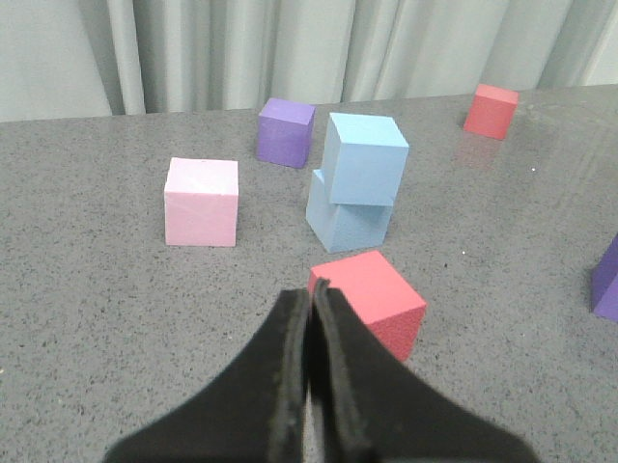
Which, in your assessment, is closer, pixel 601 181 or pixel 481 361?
pixel 481 361

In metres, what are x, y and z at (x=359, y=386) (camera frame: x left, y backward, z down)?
(-0.008, -0.073, 0.027)

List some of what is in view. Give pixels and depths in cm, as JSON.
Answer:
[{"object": "textured red cube", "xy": [372, 302], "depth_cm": 32.0}]

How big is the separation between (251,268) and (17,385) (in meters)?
0.187

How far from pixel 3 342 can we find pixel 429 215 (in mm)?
407

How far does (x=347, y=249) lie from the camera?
45.6 cm

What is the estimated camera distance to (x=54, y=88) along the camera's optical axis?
23.00 inches

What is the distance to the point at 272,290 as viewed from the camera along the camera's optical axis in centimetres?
40.1

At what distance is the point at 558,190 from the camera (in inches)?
24.30

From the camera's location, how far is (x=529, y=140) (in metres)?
0.744

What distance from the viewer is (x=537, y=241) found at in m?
0.514

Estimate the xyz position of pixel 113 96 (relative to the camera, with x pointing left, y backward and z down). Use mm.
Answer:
(262, -637, -151)

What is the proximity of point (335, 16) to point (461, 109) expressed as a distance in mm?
274

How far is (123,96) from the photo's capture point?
2.096 ft

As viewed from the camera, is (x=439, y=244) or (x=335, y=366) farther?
(x=439, y=244)

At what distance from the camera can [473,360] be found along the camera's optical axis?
1.207 ft

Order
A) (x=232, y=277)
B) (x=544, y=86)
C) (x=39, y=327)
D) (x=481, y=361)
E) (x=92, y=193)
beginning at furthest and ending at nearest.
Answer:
(x=544, y=86), (x=92, y=193), (x=232, y=277), (x=481, y=361), (x=39, y=327)

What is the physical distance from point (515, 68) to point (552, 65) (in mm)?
117
